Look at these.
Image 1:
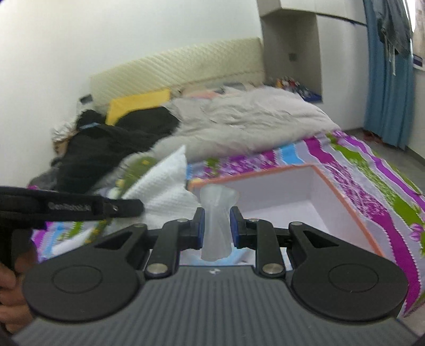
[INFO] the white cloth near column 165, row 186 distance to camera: 0.210 m.
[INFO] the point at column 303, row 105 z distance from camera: 1.033 m.
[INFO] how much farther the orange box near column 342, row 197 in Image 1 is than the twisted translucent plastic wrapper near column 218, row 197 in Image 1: 0.170 m.
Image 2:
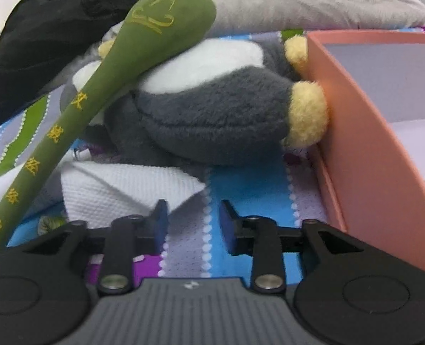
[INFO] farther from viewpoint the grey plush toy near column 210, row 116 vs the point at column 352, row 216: The grey plush toy near column 210, row 116.
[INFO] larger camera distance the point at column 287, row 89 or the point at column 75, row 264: The point at column 287, row 89.
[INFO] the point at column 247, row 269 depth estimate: 0.194 m.
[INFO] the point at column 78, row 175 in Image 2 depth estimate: 0.194 m.
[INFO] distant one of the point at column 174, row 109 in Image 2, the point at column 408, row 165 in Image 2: The point at column 174, row 109 in Image 2.
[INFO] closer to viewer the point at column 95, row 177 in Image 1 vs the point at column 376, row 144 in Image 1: The point at column 95, row 177 in Image 1.
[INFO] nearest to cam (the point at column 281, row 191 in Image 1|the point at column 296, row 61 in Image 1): The point at column 281, row 191 in Image 1.
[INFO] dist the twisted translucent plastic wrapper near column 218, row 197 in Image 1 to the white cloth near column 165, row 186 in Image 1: 0.086 m.
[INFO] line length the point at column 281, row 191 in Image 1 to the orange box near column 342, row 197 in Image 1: 0.177 m.
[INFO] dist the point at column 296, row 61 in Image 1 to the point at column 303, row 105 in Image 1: 1.152 m.
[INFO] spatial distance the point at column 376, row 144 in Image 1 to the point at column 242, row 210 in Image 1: 2.054 m.
